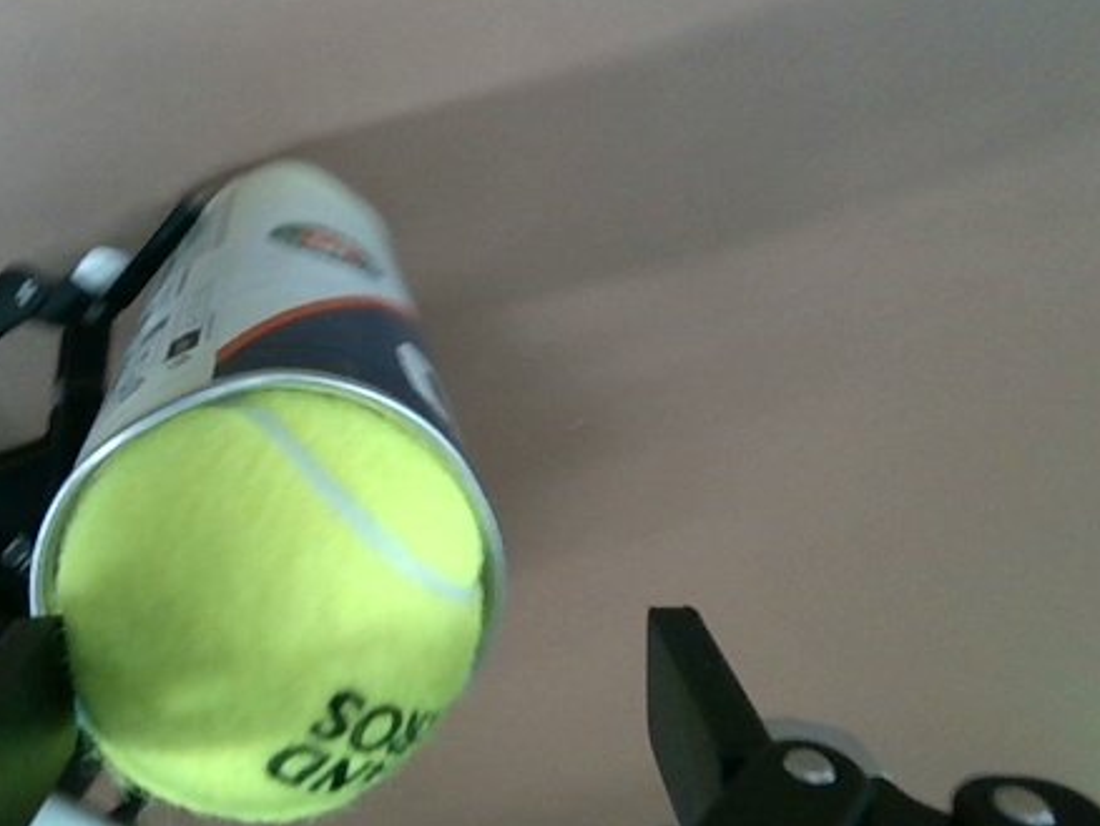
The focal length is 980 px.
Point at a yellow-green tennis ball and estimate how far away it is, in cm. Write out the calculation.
Position in the image: (267, 588)
Edge pixels: (67, 649), (482, 560)
Size in the image = √((482 - 67)² + (649 - 560)²) = 424 px
Physical size ≈ 6.4 cm
Depth = focal length · physical size / size in the image = 980 · 6.4 / 424 = 14.8 cm
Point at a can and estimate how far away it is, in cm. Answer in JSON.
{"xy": [285, 292], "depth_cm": 19.5}
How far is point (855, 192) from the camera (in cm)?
34.7
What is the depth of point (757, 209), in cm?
34.9
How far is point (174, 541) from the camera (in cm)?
14.3
